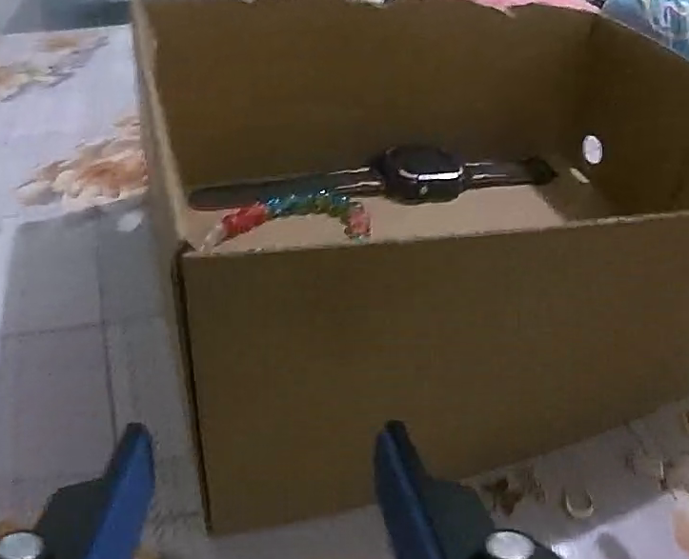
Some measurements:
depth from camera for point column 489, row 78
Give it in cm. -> 36.1
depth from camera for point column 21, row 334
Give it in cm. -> 22.4
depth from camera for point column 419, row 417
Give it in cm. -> 15.5
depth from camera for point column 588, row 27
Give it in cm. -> 34.9
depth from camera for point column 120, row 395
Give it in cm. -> 21.0
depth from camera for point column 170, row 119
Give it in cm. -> 30.3
